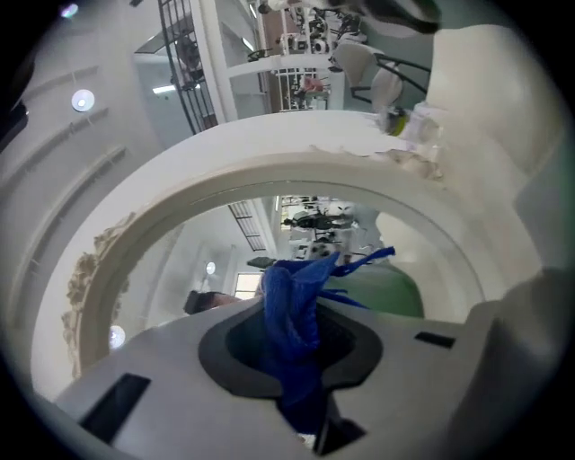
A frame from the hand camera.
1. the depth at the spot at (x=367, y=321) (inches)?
I'd estimate 2.4in.
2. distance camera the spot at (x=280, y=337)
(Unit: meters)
Around 0.073m.
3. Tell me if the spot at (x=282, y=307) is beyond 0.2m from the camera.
Nope.
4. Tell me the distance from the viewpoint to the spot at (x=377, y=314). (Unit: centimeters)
The camera is 6.5cm from the spot at (x=377, y=314).
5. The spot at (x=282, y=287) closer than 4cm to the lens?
Nope.
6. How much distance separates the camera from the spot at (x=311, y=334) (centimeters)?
I'd say 7.5cm.
